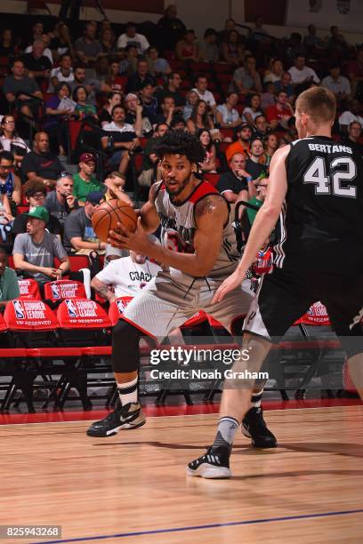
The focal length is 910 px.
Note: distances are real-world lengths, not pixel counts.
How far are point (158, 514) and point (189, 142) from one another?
7.41 ft

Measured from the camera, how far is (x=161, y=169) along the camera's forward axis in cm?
515

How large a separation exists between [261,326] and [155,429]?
207cm

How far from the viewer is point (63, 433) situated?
19.6 ft

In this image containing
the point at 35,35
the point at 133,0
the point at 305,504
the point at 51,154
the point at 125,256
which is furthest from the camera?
the point at 133,0

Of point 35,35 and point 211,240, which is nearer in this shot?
point 211,240

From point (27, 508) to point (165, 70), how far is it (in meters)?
13.4

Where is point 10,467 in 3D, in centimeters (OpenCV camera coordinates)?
(-87, 100, 462)

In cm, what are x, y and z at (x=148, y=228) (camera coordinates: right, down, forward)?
(-20, -26, 543)

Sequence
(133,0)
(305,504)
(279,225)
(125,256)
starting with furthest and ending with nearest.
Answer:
(133,0), (125,256), (279,225), (305,504)

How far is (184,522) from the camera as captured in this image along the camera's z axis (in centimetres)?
334

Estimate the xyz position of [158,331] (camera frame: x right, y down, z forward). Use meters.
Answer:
(-0.13, 0.35, 5.31)

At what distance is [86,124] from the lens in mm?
12406

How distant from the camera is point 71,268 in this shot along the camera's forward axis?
9977mm

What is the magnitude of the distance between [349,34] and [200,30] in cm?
397

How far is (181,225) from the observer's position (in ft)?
17.2

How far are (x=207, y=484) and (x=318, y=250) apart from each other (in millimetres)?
1215

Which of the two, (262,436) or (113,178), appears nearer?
(262,436)

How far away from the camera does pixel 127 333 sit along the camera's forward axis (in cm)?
528

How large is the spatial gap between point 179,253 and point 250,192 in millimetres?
7301

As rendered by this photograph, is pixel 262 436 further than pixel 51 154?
No

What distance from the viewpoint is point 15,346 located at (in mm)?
8219

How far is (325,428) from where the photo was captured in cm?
620
